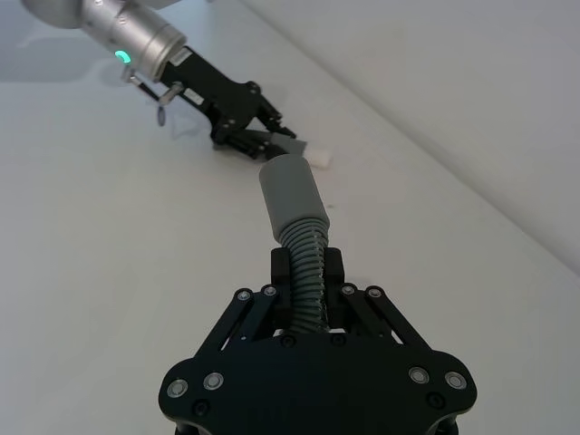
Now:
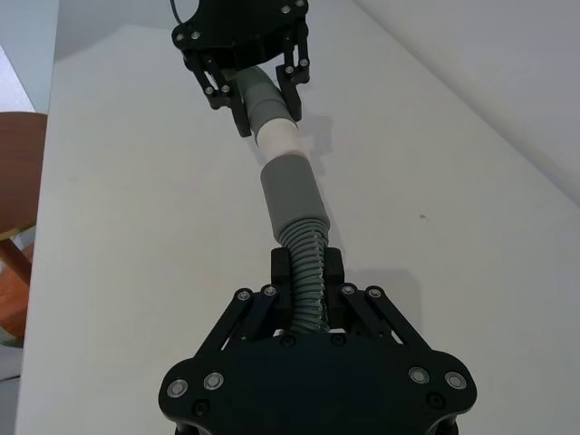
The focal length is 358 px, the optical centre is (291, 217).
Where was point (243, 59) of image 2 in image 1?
moved
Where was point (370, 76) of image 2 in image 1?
[274, 81]
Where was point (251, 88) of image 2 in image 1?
moved
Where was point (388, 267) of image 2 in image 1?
hidden
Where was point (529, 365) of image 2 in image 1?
[426, 323]
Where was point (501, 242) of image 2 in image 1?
[399, 220]
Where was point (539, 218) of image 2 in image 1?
[430, 196]
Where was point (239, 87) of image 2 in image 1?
moved
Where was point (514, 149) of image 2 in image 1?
[406, 138]
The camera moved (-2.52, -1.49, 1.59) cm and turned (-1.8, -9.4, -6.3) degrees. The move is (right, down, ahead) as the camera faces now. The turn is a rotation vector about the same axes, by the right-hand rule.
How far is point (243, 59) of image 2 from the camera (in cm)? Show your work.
Match in image 1: it moved, so can't triangulate
Depth ≈ 22.2 cm
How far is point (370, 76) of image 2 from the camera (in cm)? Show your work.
Match in image 1: (274, 81)
Lens distortion: small
With the camera's turn undone = (274, 81) rotated by (1.8, 9.4, 6.3) degrees = (349, 69)
Parallax in x = 349 - 370 = -21 px
Pixels from centre = 349 - 291 = 58 px
Depth = (focal length * move right - pixels from centre * move ahead) / parallax = (358 * (-2.52) - 58 * 1.59) / (-21) = (-902.16 - 92.22) / (-21) = -994.38 / (-21) = 47.4 cm
